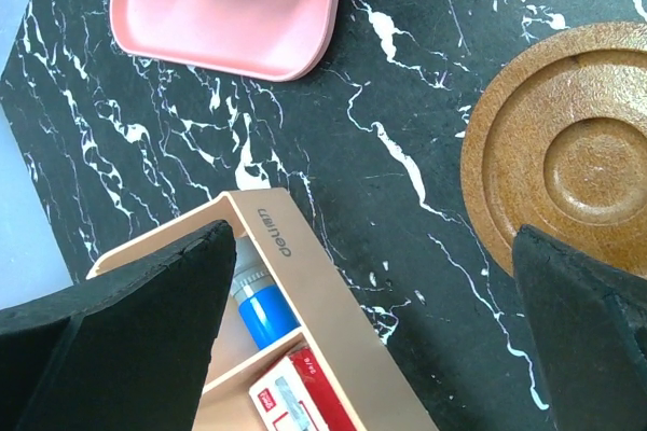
Q: If the robot shifts sideways to the camera's left, does it go away from or toward the orange coaster at (621, 153)?
A: away from
Q: Is the orange coaster at (621, 153)'s pixel x-coordinate less than half the image width?
A: no
